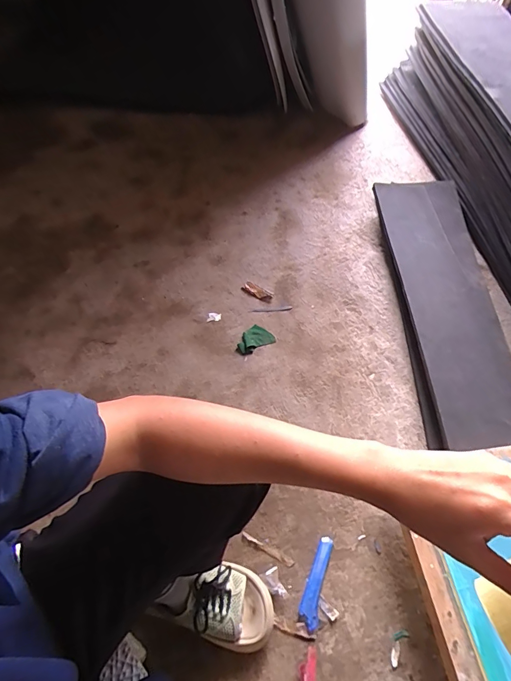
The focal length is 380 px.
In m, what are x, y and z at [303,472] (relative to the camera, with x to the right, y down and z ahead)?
(0.036, 0.100, 0.286)

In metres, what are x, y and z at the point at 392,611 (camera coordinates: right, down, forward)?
(0.221, 0.439, 0.613)

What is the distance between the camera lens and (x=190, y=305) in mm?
974

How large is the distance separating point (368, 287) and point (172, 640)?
846 mm

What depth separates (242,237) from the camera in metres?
1.117

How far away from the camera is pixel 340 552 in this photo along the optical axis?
0.660 metres

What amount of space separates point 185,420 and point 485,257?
1.055 m

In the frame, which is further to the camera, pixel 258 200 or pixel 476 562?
pixel 258 200

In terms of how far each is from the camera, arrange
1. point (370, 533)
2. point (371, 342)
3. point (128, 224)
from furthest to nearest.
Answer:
1. point (128, 224)
2. point (371, 342)
3. point (370, 533)

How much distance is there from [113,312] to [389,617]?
2.811 feet

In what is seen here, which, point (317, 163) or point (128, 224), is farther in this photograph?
point (317, 163)

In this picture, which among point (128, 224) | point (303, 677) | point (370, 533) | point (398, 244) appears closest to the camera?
point (303, 677)

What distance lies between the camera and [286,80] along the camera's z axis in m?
1.503

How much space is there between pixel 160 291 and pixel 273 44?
114.5 centimetres

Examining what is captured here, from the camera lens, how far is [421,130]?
1.392 m

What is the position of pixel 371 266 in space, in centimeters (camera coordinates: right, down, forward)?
(31.8, -20.3, 103.7)

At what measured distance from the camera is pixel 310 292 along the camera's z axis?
0.995 meters

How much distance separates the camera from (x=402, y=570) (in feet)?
2.110

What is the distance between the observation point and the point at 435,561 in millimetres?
570

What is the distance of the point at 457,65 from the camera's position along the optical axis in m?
1.141

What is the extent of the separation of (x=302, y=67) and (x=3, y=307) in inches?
55.10

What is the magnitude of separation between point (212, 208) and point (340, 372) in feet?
2.166

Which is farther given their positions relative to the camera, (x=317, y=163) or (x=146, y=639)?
(x=317, y=163)
